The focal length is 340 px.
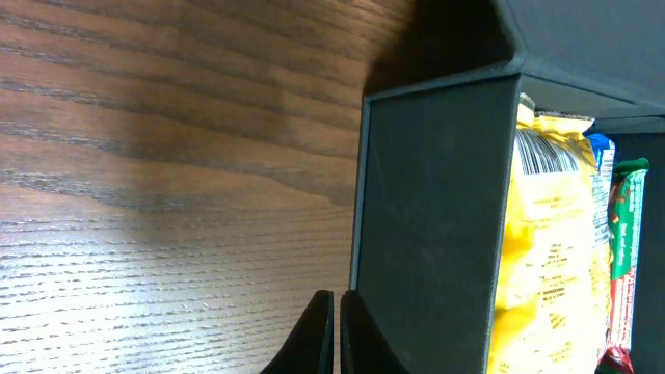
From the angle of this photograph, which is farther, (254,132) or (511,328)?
(254,132)

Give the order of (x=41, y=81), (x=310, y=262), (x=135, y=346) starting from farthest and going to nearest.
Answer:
(x=310, y=262)
(x=135, y=346)
(x=41, y=81)

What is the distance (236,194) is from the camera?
0.473ft

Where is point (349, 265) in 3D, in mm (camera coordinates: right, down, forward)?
(8, 41, 175)

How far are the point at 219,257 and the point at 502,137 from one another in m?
0.118

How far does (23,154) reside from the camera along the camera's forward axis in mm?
111

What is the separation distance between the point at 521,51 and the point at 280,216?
11.1 centimetres

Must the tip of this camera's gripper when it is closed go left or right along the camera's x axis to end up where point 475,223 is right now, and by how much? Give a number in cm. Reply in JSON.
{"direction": "right", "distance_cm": 4.8}

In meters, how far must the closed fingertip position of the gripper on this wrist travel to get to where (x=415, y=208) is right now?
0.058

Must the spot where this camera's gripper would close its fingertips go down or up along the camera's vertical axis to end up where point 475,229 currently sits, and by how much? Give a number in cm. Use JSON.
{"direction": "up", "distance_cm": 2.0}

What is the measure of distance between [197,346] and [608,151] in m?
0.230

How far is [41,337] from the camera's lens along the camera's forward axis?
120mm

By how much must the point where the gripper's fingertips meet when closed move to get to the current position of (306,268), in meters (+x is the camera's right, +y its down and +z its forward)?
(-0.013, 0.006, 0.069)

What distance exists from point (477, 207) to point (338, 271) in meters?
0.085

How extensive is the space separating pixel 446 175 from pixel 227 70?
0.312 feet

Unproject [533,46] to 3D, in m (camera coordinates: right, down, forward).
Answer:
(0.060, -0.042, 0.100)

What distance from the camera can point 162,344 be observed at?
13.9 cm

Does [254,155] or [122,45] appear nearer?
[122,45]

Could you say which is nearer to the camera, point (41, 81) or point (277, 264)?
point (41, 81)

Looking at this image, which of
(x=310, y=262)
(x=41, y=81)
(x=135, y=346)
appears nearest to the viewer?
(x=41, y=81)

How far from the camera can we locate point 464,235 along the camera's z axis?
11.5 cm

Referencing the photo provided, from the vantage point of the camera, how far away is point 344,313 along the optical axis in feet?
0.256

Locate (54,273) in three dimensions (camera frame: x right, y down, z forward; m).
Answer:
(-0.100, 0.031, 0.119)

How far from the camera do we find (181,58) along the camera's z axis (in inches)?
5.04

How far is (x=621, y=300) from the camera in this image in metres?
0.205

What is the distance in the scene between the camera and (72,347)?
124 millimetres
